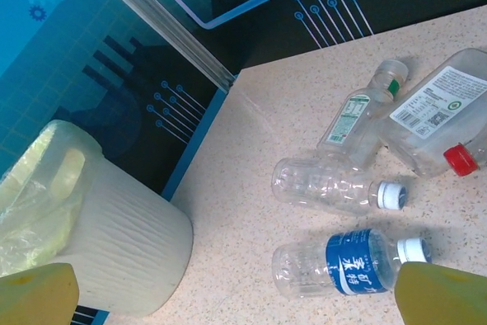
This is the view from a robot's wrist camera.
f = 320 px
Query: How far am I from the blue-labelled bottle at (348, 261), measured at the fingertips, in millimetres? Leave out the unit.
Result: 258
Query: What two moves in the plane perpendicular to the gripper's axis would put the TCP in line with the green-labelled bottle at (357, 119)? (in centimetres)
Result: right: 15.8, down: 6.3
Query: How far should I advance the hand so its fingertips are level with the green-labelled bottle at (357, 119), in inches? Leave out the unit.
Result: 12.7
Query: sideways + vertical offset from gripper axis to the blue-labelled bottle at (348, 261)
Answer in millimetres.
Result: right: 114, down: 157
